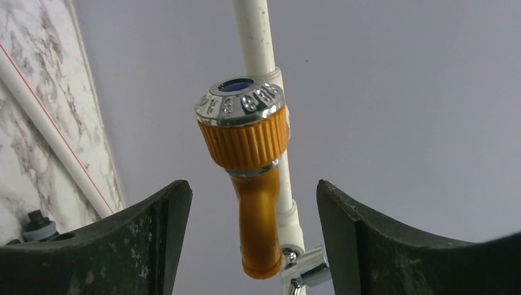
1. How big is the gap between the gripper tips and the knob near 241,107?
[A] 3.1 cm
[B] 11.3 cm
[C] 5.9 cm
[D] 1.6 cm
[C] 5.9 cm
